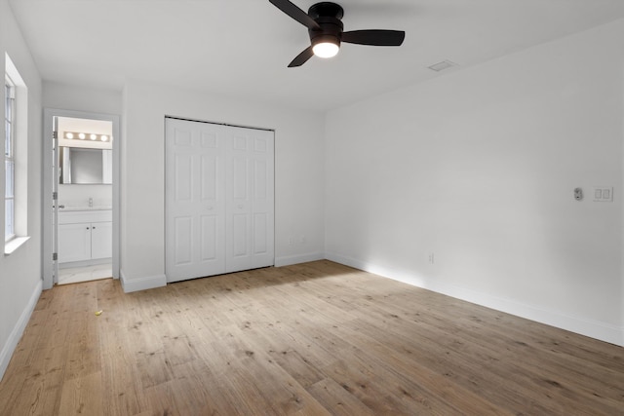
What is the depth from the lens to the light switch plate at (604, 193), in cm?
262.9
